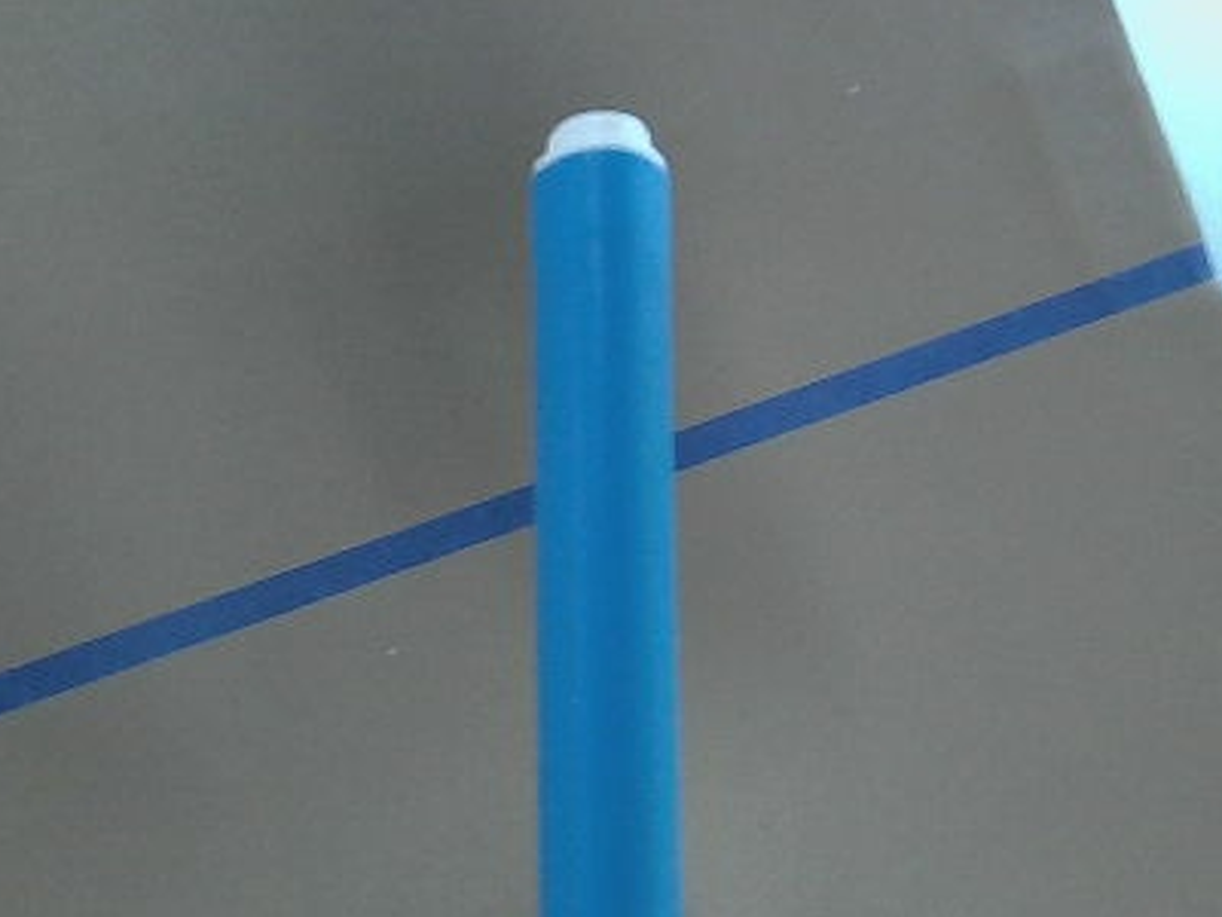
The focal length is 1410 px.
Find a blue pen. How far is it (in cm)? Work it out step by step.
Location: (600, 194)
Edge pixels: (543, 690), (677, 688)
Apparent size = √((677 - 543)² + (690 - 688)²) = 134 px
True size ≈ 1.5 cm
Distance = focal length × true size / apparent size = 1410 × 1.5 / 134 = 15.8 cm
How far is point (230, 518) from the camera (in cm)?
37.8
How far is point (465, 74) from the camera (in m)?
0.39
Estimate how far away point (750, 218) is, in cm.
38.7
